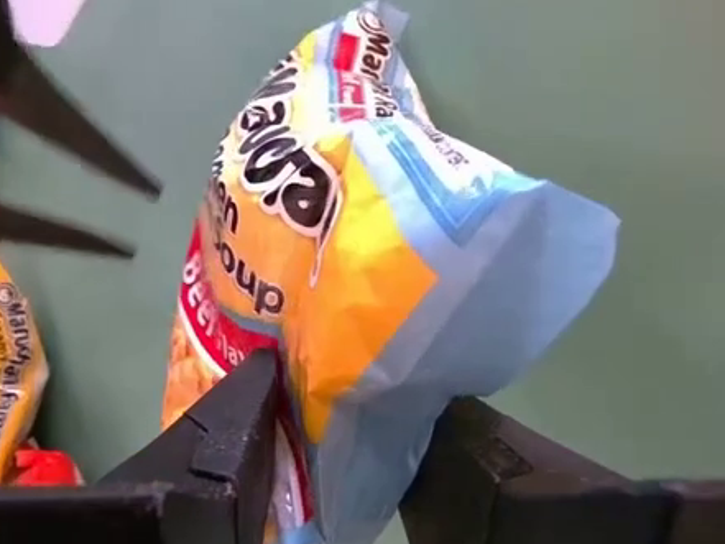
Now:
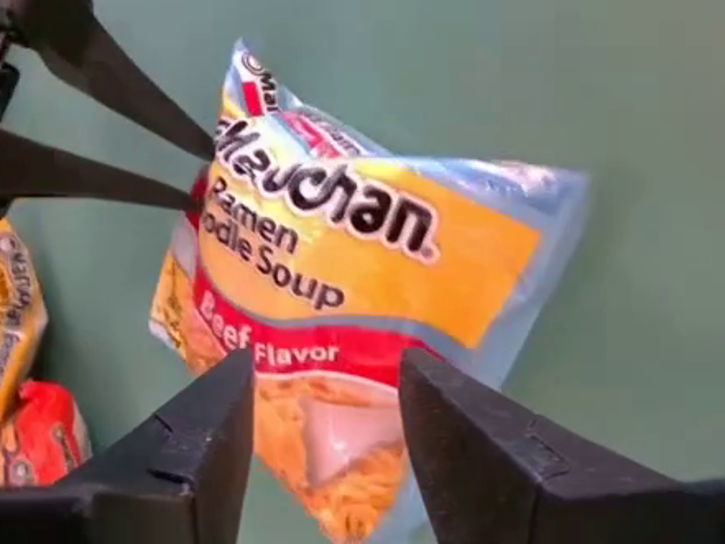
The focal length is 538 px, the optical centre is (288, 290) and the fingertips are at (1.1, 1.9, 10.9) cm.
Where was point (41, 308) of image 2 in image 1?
[42, 362]
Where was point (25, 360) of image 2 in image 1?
[24, 421]
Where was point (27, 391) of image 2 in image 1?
[24, 459]
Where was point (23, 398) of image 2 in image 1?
[20, 466]
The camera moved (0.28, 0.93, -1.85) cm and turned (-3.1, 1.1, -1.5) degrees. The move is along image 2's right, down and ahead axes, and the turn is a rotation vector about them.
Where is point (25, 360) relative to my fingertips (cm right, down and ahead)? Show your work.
Same point in image 1: (24, 421)
Lens distortion: small
Without the rotation = (24, 421) rotated by (3.1, -1.1, 1.5) degrees = (11, 385)
Shift in y = 385 - 360 = 25 px
Pixels from centre = 385 - 290 = 95 px
Depth = (focal length × move down - pixels from centre × move ahead) / shift = (538 × 0.93 - 95 × (-1.85)) / 25 = (500.34 - (-175.75)) / 25 = 676.09 / 25 = 27.0 cm
Right of the camera = (x - centre x) × depth / focal length = (25 - 288) × 27.0 / 538 = -13.2 cm
Down from the camera = (y - centre y) × depth / focal length = (360 - 290) × 27.0 / 538 = 3.5 cm
Offset = (right, down, depth) - fingertips = (-13.2, 3.5, 27.0) - (1.1, 1.9, 10.9) = (-14.3, 1.6, 16.1) cm
Between the fingers? no
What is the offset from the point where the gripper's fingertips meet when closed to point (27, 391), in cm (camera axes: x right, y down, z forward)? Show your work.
Same point in image 1: (24, 459)
Lens distortion: small
Without the rotation = (24, 459) rotated by (3.1, -1.1, 1.5) degrees = (11, 422)
Shift in y = 422 - 391 = 31 px
Pixels from centre = 422 - 290 = 132 px
Depth = (focal length × move down - pixels from centre × move ahead) / shift = (538 × 0.93 - 132 × (-1.85)) / 31 = (500.34 - (-244.2)) / 31 = 744.54 / 31 = 24.0 cm
Right of the camera ≈ -11.8 cm
Down from the camera ≈ 4.6 cm
Offset = (right, down, depth) - fingertips = (-11.8, 4.6, 24.0) - (1.1, 1.9, 10.9) = (-12.9, 2.7, 13.1) cm
Between the fingers? no
